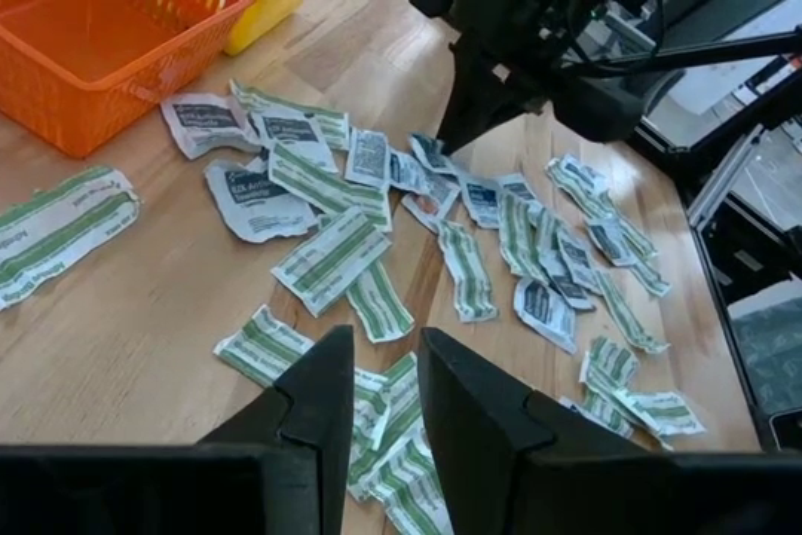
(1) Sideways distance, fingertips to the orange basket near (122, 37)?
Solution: About 14.7 cm to the left.
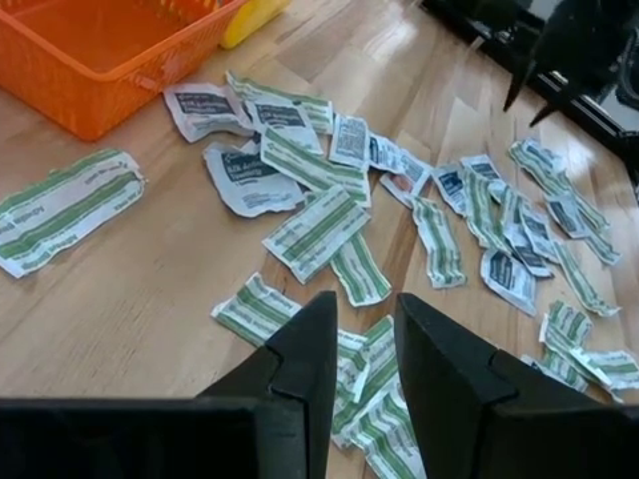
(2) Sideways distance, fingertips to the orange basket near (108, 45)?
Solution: About 15.3 cm to the left.
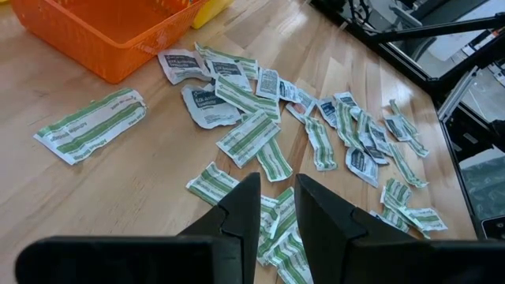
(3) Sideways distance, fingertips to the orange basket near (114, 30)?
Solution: About 16.0 cm to the left.
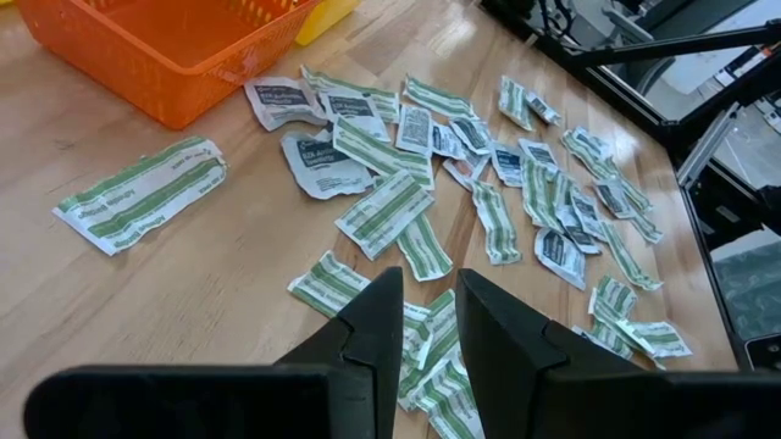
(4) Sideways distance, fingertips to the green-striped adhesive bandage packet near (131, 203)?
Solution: About 14.3 cm to the left.
